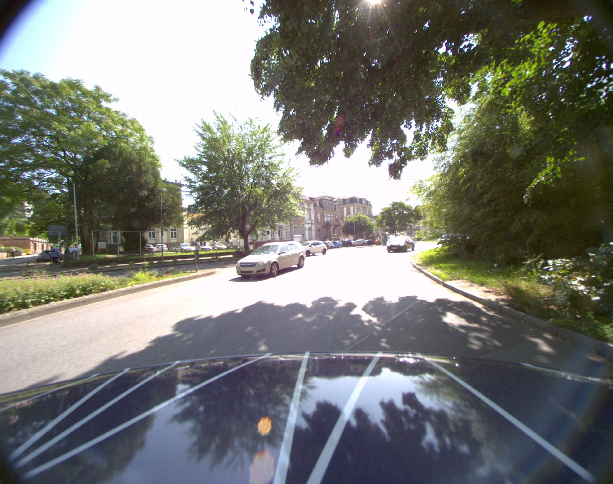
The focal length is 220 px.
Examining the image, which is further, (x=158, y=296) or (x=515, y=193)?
(x=515, y=193)

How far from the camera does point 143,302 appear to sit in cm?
641

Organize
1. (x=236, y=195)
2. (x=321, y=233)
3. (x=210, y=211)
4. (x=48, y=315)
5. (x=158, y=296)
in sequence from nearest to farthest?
(x=48, y=315) → (x=158, y=296) → (x=236, y=195) → (x=210, y=211) → (x=321, y=233)

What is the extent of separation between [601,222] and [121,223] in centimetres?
3696

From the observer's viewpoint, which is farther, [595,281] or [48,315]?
[48,315]

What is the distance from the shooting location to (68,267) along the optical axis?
59.2ft

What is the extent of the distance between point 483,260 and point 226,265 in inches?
602

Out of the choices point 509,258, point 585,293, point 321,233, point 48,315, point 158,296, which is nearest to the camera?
point 585,293

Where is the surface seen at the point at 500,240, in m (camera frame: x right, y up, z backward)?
(7.77, 0.15, -8.69)

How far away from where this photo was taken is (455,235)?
10.8 meters

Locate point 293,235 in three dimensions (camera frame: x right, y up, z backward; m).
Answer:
(-3.20, 2.05, -48.21)

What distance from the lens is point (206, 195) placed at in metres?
21.7

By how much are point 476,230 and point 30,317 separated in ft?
47.5

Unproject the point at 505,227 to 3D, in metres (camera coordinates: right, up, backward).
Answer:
(7.82, 0.68, -8.52)

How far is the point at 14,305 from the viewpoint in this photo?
4.91 metres

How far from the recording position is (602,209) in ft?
19.6

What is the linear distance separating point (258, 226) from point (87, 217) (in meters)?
20.4

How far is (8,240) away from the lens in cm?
4758

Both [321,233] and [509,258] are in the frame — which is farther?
[321,233]

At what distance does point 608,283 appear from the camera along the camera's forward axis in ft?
10.5

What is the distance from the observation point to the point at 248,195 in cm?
2327

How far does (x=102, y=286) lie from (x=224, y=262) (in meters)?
13.2

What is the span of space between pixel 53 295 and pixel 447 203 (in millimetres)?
14428
